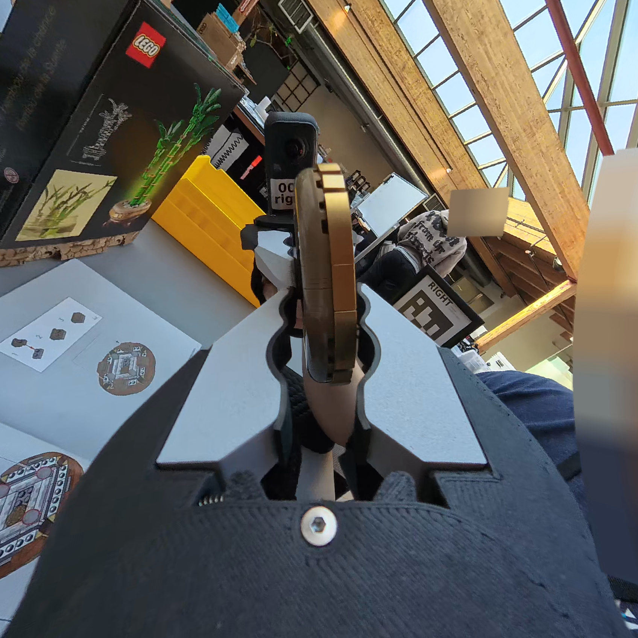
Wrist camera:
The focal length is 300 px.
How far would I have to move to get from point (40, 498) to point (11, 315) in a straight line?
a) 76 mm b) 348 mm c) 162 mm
c
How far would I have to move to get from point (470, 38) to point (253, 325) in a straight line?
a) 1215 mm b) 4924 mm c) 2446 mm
b
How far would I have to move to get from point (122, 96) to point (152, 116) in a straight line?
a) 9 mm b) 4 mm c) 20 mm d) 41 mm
d
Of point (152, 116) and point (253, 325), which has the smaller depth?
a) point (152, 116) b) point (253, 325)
b
